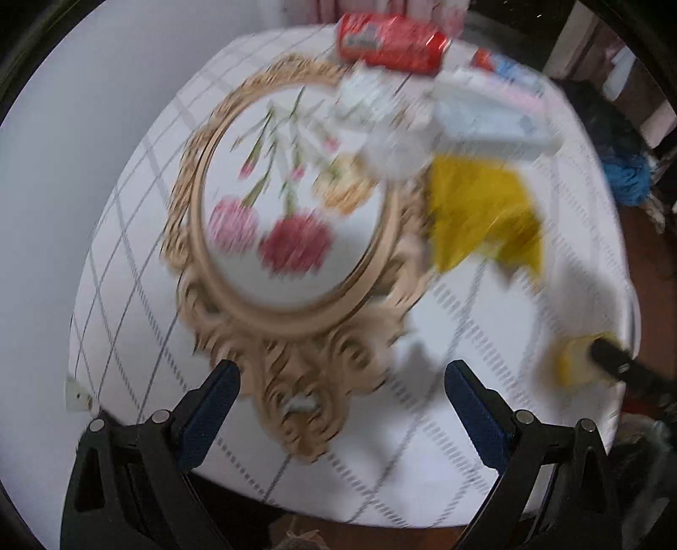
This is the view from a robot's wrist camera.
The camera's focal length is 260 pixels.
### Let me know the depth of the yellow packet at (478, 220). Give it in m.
0.115 m

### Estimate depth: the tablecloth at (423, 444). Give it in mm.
117 mm

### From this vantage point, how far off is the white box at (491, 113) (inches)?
5.5 in

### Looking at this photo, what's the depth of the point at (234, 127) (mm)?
192 mm

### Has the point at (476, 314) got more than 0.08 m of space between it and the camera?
yep

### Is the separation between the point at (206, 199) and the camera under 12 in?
yep

